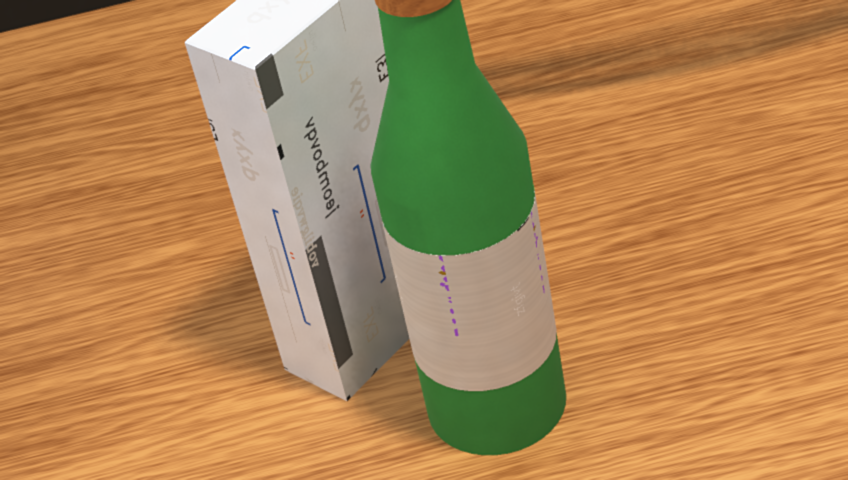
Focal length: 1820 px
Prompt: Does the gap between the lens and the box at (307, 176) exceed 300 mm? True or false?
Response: true

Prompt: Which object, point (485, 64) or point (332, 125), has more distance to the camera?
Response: point (485, 64)

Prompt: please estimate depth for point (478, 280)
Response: 688 mm

